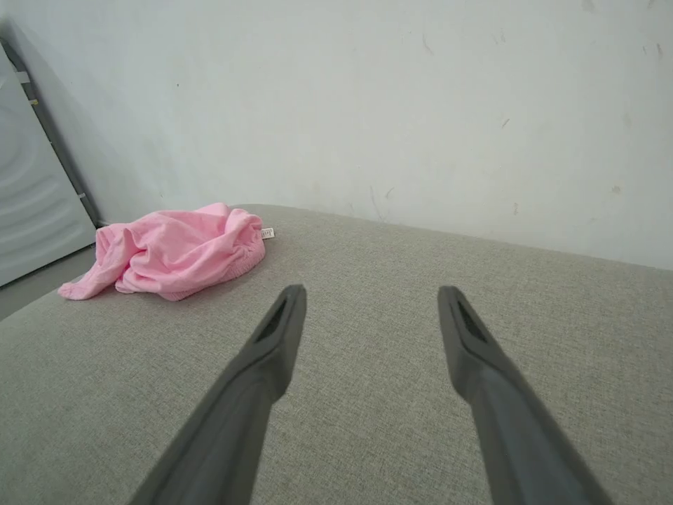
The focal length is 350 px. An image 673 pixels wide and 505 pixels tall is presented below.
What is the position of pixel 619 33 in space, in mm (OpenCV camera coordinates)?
(310, -243, 338)

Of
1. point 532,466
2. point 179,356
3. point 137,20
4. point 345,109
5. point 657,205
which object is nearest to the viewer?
point 532,466

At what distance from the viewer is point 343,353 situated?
273mm

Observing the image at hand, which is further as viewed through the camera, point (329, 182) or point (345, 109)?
point (329, 182)

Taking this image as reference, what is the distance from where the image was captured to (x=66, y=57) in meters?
1.13

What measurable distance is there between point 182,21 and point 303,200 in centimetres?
44.6

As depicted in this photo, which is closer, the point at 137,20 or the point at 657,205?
the point at 657,205

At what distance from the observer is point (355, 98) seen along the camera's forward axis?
0.59 metres

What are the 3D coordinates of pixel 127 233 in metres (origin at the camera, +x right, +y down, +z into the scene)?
(-0.215, -0.020, 0.380)

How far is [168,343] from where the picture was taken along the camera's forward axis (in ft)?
1.07

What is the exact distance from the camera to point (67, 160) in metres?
1.56

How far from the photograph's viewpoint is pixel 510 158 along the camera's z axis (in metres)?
0.48

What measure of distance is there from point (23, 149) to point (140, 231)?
1.37 m

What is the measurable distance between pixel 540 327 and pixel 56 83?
1.65 m

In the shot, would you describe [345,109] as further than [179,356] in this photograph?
Yes

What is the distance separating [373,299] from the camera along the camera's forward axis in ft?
1.07

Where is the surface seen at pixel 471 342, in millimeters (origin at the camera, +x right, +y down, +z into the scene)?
(33, 22, 81)

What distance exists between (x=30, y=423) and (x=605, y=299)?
0.50m

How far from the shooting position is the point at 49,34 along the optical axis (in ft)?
3.70

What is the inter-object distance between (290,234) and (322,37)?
0.34m

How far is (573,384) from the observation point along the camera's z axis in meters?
0.21

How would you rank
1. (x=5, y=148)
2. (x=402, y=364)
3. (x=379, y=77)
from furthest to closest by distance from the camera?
(x=5, y=148) → (x=379, y=77) → (x=402, y=364)

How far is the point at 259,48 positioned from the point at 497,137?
0.47m
